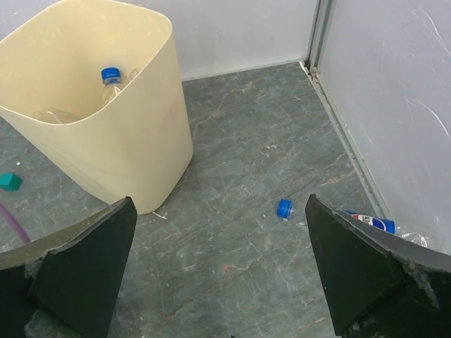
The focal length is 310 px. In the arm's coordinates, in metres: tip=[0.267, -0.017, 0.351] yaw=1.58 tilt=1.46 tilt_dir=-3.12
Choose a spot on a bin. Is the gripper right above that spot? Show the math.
Bin: at (122, 151)
Going straight down, the gripper lands at: (241, 310)
Error right in the picture ~ -0.133 m
Error up in the picture ~ 0.150 m
Picture right, in the arm's axes = (cos(yaw), sin(yaw)) = (cos(1.58), sin(1.58)) = (-0.009, 1.000)
Picture up, in the arm's axes = (-sin(yaw), cos(yaw)) = (-1.000, -0.009)
Move = error right * picture right + error up * picture up = -0.133 * (-0.009, 1.000) + 0.150 * (-1.000, -0.009) = (-0.149, -0.134) m
New position = tip + move = (0.267, -0.017) + (-0.149, -0.134) = (0.118, -0.151) m
Distance to move = sqrt((-0.149)**2 + (-0.134)**2) = 0.200 m
Lined up (within 0.02 m)? 0.200 >= 0.02, so no
